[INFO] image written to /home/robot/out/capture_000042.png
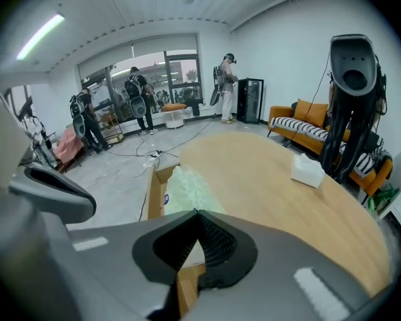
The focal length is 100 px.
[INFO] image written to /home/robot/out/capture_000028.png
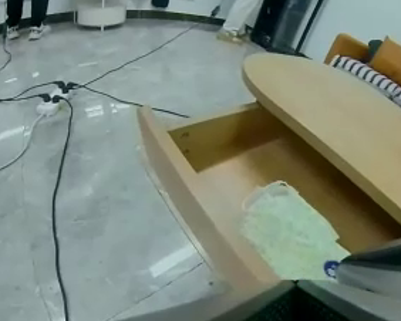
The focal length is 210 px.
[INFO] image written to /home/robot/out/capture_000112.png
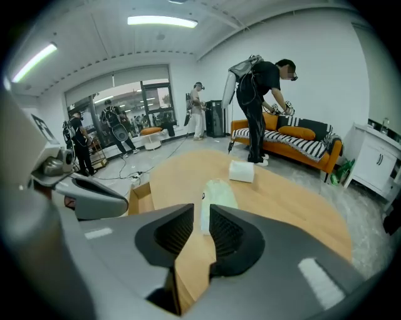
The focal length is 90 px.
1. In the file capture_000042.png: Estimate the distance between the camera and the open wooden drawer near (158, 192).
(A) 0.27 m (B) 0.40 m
B
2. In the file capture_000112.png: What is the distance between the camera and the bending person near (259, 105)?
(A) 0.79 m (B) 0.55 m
A
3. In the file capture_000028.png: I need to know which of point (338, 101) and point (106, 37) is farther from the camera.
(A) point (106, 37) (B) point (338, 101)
A
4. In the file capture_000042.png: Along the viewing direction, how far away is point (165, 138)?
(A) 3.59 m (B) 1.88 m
B
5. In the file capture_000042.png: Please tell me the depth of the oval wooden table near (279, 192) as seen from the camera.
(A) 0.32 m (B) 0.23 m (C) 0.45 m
B
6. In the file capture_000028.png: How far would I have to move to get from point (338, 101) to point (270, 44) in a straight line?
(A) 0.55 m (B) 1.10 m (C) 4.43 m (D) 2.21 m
D
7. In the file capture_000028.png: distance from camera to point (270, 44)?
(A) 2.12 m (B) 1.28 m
A
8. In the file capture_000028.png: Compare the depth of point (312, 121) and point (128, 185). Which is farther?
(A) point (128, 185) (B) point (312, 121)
A
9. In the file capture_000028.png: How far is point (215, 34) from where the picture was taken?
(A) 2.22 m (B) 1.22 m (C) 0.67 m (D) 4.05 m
A
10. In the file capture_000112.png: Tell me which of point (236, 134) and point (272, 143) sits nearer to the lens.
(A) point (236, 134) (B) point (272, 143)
B
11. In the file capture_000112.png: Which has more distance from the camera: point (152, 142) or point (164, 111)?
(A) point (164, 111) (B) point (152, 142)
A
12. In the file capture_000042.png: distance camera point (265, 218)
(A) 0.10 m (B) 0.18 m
B
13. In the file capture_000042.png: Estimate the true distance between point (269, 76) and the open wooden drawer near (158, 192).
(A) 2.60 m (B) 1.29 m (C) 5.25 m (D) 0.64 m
A
